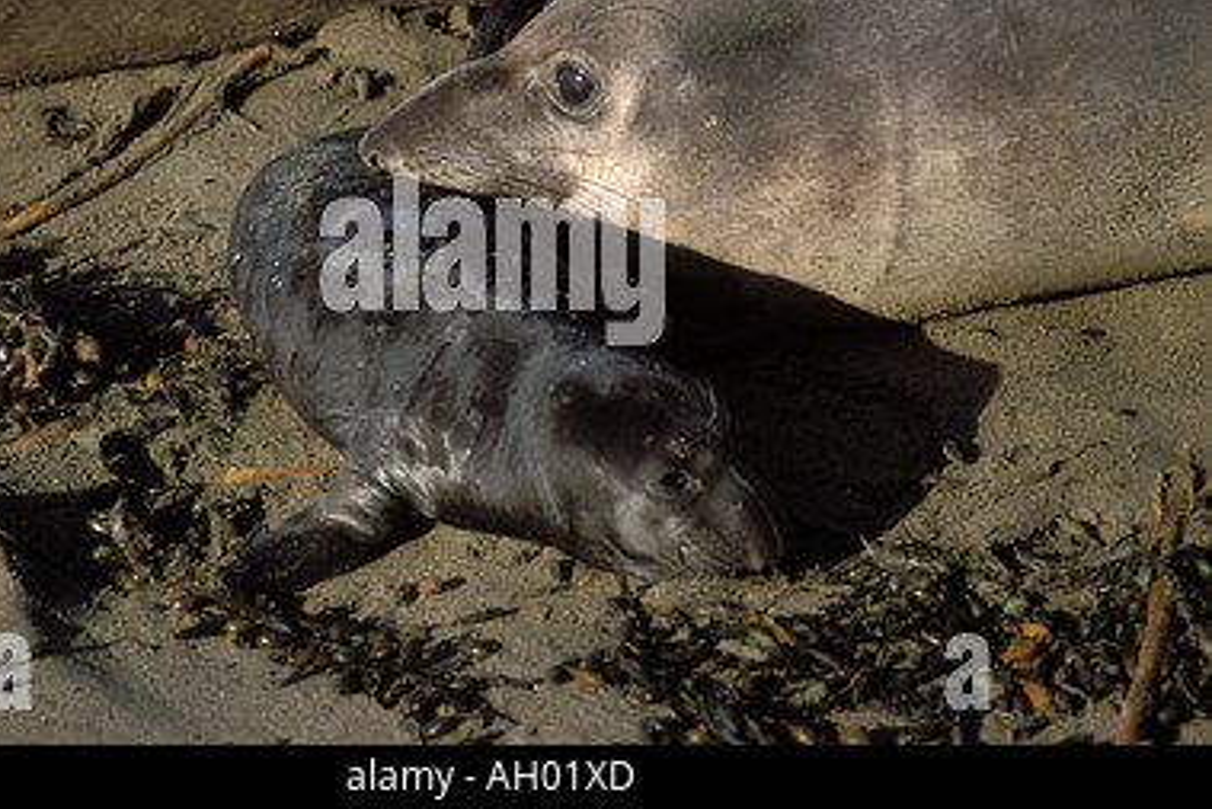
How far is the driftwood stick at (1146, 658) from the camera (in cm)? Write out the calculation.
Opposite edges: (1168, 574), (1126, 744)
Physical size: about 31.0 cm
Size in the image = sqrt((1168 - 1126)^2 + (744 - 574)^2) = 175 px
Focal length: about 1970 px
Distance = focal length * physical size / size in the image = 1970 * 31.0 / 175 = 349.0 cm
